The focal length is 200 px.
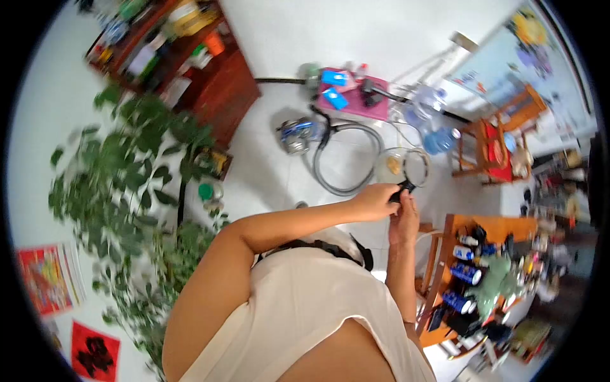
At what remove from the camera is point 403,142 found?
4.696 feet

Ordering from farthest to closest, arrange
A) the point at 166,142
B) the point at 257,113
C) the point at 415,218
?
the point at 257,113 → the point at 166,142 → the point at 415,218

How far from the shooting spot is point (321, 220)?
33.8cm

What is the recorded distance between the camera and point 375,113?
4.114 feet

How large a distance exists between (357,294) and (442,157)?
1572 mm

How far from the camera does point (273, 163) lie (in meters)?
1.48

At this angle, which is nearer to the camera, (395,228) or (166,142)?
(395,228)

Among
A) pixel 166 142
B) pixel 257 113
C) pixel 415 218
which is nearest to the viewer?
pixel 415 218

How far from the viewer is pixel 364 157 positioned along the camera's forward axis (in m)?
1.45

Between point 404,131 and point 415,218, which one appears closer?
point 415,218

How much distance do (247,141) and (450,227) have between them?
1.45 m

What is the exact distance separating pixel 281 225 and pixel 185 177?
1493mm

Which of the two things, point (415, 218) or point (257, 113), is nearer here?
point (415, 218)

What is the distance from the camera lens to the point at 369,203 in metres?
0.35

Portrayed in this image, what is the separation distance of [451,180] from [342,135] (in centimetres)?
104.2

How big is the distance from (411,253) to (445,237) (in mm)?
591

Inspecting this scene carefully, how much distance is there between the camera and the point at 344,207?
13.47 inches

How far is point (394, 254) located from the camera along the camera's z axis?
1.169ft

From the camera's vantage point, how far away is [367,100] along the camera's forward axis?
118.9cm

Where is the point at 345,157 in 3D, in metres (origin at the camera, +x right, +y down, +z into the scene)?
(0.285, -0.163, 1.364)

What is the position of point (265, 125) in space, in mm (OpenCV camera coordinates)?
(-313, -430, 1452)

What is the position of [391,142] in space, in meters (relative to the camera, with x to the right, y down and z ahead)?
(0.673, -0.301, 1.416)

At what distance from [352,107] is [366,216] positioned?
3.473 ft
